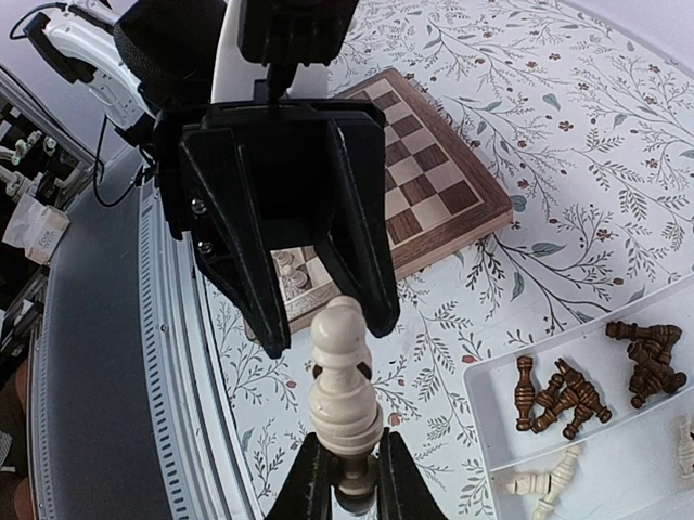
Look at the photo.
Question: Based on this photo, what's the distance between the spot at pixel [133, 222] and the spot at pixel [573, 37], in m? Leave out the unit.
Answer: 0.791

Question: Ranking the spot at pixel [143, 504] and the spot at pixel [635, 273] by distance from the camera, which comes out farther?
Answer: spot at pixel [143, 504]

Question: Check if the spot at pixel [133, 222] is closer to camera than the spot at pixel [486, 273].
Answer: No

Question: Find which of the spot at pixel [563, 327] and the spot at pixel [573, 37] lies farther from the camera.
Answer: spot at pixel [573, 37]

